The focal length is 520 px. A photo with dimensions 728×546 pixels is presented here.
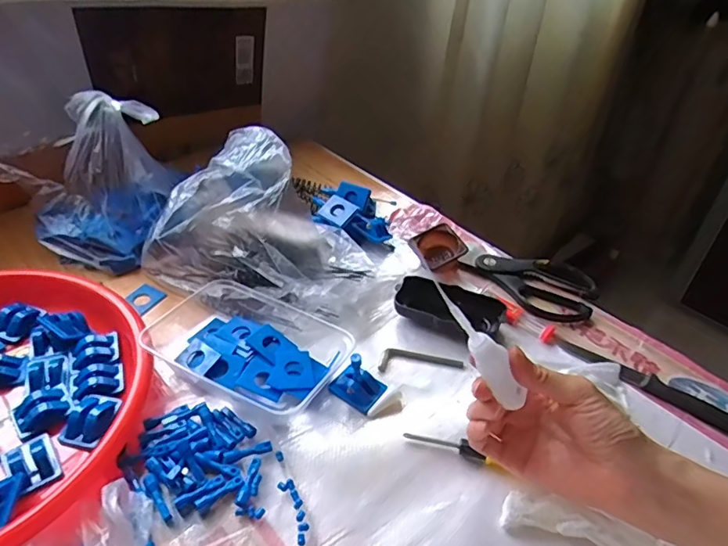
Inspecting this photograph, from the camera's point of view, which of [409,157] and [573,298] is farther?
[409,157]

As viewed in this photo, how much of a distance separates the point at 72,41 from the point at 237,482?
0.58 m

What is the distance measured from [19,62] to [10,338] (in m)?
0.36

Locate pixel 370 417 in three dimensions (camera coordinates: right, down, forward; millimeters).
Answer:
(6, 125, 454)

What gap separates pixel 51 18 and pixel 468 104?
831 millimetres

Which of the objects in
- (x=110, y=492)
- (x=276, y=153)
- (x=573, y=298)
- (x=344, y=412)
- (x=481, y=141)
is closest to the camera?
(x=110, y=492)

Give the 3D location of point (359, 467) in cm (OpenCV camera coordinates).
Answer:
(-0.3, 15.4, 41.5)

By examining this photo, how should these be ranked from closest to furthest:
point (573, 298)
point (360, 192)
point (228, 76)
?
point (573, 298), point (360, 192), point (228, 76)

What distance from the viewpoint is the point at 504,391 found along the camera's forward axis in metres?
0.35

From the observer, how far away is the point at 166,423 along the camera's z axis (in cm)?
42.9

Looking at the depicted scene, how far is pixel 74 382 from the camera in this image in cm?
45.9

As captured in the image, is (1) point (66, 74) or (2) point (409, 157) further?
(2) point (409, 157)

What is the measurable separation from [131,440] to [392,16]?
918mm

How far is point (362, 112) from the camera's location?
119.6 centimetres

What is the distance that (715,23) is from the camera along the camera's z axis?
152.0cm

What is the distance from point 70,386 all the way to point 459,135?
101.3cm

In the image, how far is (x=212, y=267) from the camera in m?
0.54

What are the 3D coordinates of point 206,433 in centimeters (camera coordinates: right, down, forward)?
(-12.7, 12.9, 42.2)

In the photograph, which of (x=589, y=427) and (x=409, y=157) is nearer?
(x=589, y=427)

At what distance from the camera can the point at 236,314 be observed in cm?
53.0

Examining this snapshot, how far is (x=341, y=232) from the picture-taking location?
595 mm

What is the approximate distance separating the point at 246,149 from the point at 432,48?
696 mm

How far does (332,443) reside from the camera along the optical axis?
1.421 feet
